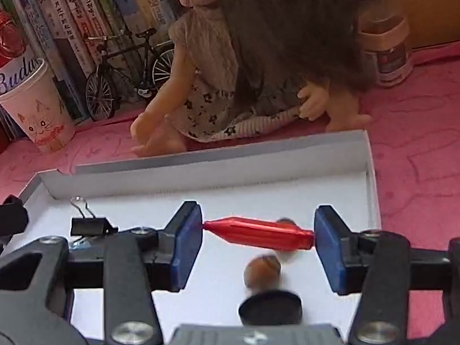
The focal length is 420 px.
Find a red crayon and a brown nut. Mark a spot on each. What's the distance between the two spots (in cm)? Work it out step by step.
Red crayon: pixel (248, 231), depth ≈ 14.3 cm
Brown nut: pixel (263, 273), depth ≈ 22.5 cm
Gap in the image plane ≈ 5.0 cm
Depth gap = 22.5 − 14.3 = 8.2 cm
Straight-line distance = √(gap in the image plane² + depth gap²) = √(5.0² + 8.2²) = 9.6 cm
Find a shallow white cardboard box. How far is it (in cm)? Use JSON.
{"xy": [269, 181], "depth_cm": 30.8}
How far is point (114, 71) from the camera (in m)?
0.487
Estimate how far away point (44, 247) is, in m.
0.081
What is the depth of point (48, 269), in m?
0.072
